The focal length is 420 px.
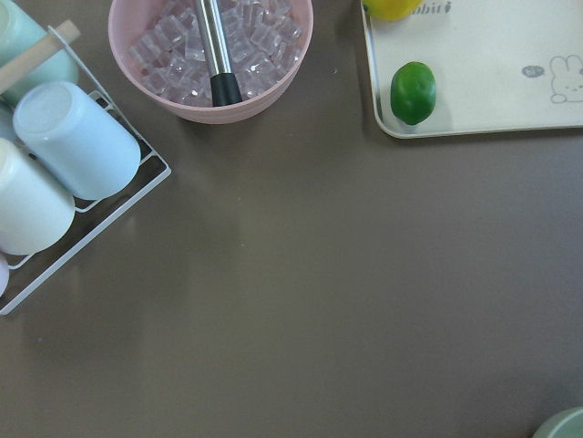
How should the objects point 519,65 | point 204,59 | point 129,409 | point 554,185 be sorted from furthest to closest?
point 519,65 → point 554,185 → point 204,59 → point 129,409

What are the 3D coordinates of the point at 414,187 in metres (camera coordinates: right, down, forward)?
(0.137, -0.038, 0.475)

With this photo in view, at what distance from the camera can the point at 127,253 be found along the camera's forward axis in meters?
0.450

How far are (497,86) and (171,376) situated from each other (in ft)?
1.613

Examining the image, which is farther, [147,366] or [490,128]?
[490,128]

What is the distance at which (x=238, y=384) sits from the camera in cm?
42.2

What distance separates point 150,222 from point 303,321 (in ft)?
0.641

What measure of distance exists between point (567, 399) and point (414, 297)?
0.597 feet

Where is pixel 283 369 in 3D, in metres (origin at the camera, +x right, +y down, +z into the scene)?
(-0.008, 0.148, 0.426)

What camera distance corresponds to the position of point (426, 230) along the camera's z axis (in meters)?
0.464

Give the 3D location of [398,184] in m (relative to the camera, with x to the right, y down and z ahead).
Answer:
(0.120, -0.041, 0.476)

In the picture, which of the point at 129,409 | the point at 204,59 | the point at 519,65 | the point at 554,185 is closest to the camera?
the point at 129,409

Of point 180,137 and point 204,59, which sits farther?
point 180,137

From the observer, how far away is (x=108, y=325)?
17.01 inches

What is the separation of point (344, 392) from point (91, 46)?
1.596 ft

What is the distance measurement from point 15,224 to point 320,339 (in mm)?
292

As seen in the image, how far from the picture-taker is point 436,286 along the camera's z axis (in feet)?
1.476

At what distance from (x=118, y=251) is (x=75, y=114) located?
17.6 cm

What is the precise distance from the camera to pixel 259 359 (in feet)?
1.403

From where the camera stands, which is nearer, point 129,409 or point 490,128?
point 129,409

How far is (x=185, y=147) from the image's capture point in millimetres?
479

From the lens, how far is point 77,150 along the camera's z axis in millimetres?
329

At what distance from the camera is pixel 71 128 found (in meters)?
0.315
